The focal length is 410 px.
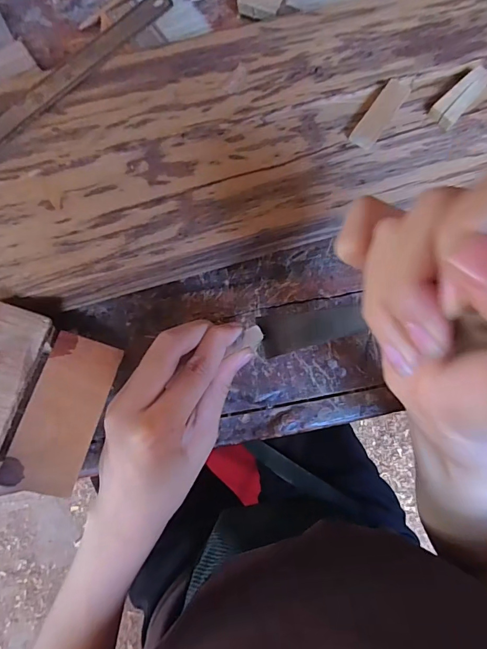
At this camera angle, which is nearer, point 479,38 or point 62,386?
point 62,386

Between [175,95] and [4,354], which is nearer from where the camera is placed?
[4,354]

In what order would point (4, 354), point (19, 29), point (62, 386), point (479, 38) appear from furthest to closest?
point (19, 29), point (479, 38), point (62, 386), point (4, 354)

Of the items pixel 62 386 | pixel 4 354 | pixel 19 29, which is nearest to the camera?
pixel 4 354

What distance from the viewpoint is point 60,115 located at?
0.879 ft

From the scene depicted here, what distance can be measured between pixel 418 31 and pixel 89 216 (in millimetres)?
255

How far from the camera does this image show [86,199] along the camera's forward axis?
257 mm

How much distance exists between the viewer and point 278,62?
10.98 inches

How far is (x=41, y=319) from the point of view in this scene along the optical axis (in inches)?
9.20

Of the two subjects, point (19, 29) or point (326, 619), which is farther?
point (19, 29)

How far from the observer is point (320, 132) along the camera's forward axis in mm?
267

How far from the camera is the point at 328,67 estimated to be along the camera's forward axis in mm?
279

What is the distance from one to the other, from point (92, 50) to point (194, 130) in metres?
0.093

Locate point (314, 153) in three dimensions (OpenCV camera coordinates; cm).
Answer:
(4.6, -10.9, 26.4)

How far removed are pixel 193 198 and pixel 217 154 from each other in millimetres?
34

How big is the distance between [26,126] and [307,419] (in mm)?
263

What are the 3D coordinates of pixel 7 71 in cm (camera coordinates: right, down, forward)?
(-17.6, -18.9, 31.9)

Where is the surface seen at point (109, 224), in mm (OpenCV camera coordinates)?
(-81, -60, 252)

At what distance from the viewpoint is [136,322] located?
0.959ft

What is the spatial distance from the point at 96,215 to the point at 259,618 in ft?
0.876

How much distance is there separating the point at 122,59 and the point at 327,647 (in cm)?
37.6

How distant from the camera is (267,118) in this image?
26.8 centimetres

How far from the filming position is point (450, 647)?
18.9 cm
